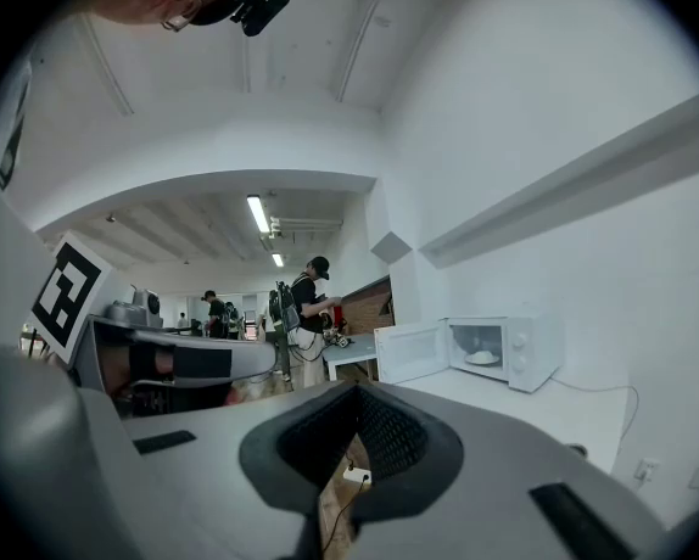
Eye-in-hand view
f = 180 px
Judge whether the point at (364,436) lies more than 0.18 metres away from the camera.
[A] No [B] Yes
A
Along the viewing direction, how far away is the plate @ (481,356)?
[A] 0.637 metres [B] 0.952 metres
A
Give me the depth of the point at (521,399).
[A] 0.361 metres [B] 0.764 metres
A
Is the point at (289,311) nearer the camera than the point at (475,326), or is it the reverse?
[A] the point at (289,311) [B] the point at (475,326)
B
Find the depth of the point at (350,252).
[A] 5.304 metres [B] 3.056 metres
B
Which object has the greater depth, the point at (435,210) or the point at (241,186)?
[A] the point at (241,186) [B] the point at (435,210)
A
